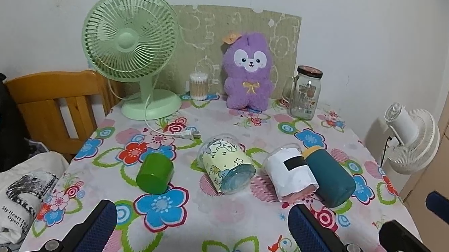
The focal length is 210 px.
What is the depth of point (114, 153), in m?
0.407
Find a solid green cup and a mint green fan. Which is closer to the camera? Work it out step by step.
Solid green cup: pixel (155, 173), depth ≈ 30.0 cm
Mint green fan: pixel (131, 30), depth ≈ 35.2 cm
Depths: 30.0 < 35.2
Answer: solid green cup
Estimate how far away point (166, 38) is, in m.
0.392
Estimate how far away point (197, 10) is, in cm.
50.6
